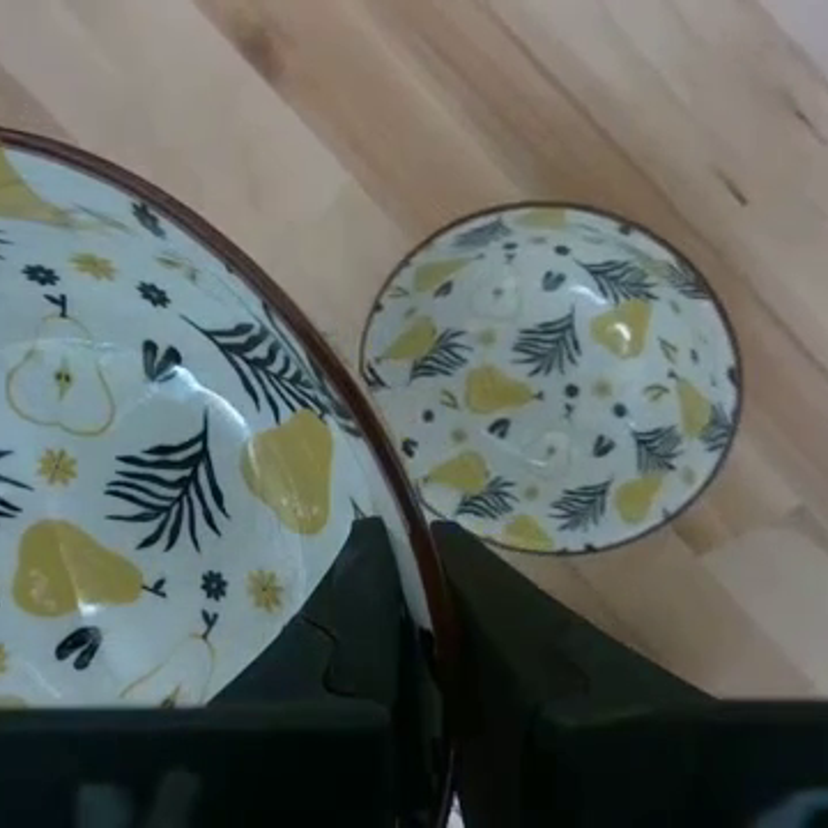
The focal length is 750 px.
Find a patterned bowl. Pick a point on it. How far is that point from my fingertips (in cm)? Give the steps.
Where the fingertips would meet: pixel (412, 546), depth ≈ 10.9 cm
Patterned bowl: pixel (553, 364), depth ≈ 28.3 cm
Forward = object depth − fingertip depth = 28.3 − 10.9 = 17.4 cm
Right of the fingertips ≈ 7.0 cm
Down from the fingertips ≈ -3.9 cm
Distance = √(forward² + right² + down²) = √(17.4² + 7.0² + (-3.9)²) = 19.2 cm
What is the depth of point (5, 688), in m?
0.140
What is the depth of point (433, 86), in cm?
27.1
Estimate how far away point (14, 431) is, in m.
0.137
